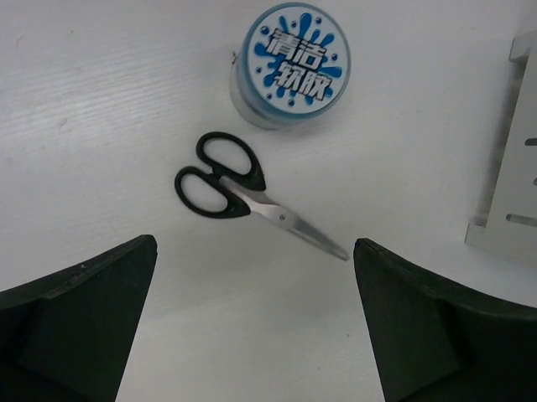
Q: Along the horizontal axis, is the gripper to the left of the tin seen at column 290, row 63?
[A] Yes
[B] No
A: [A] Yes
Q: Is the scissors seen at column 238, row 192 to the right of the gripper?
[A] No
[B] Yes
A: [A] No
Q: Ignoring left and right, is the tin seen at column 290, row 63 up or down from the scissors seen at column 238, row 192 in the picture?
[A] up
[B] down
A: [A] up
